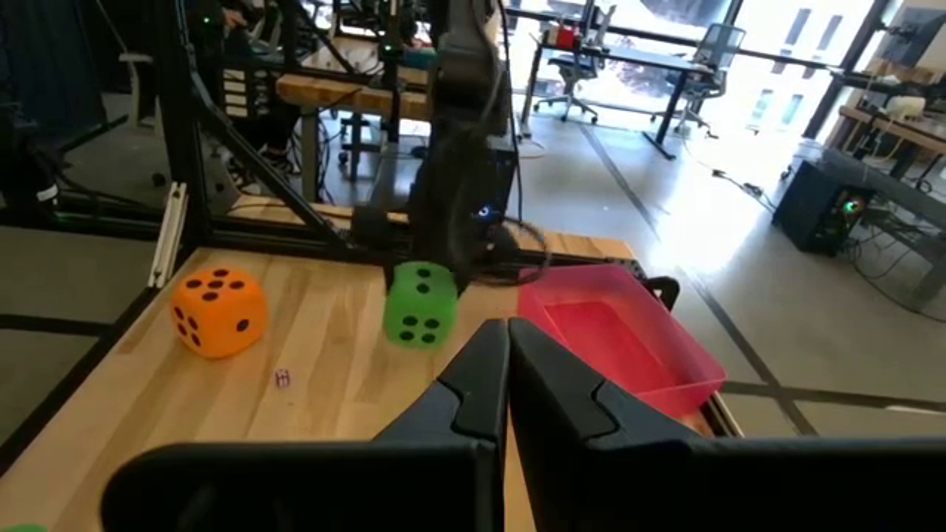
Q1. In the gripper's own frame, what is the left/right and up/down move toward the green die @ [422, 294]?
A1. 2.5 inches left and 6.6 inches down

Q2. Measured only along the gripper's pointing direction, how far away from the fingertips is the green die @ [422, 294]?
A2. Approximately 15.5 inches

